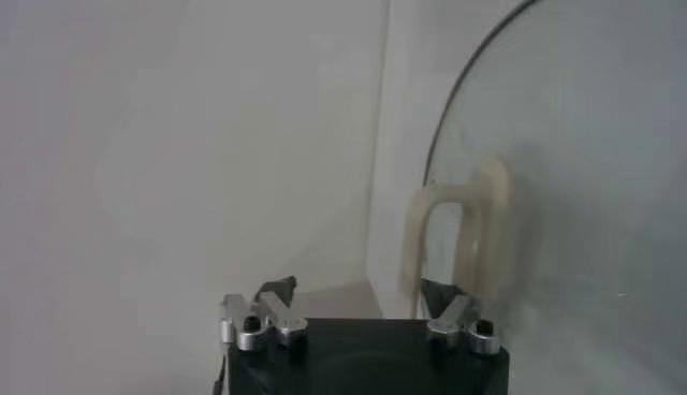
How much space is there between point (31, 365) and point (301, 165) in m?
0.55

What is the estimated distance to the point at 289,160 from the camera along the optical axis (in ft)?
1.72

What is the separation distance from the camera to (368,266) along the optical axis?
554 millimetres

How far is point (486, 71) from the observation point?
0.23 metres

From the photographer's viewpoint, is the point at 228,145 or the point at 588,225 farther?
the point at 228,145

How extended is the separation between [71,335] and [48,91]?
1.253 ft

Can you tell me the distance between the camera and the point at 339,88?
0.50 metres

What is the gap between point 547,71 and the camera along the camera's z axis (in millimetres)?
177

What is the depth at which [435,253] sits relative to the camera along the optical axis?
0.32 metres

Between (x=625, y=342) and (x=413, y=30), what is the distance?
33.2 cm

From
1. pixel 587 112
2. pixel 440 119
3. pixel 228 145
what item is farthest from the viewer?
pixel 228 145

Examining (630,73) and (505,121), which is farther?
(505,121)

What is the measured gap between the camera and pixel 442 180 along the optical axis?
0.28m

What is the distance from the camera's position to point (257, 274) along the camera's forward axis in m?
0.58

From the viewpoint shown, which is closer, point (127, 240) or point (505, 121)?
point (505, 121)

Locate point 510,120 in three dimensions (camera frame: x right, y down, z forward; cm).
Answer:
(9.6, -4.6, 20.5)

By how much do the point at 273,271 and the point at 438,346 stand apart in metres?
0.46

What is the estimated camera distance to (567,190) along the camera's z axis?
0.17 metres

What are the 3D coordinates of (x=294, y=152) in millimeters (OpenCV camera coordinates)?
(-75, -68, 521)

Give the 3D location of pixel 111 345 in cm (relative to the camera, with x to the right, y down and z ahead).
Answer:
(-39.0, 24.3, 58.1)

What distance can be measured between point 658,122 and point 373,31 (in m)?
0.41

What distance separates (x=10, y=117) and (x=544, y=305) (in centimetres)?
62.2

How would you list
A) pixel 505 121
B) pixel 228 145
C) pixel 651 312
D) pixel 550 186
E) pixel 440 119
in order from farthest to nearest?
pixel 228 145
pixel 440 119
pixel 505 121
pixel 550 186
pixel 651 312
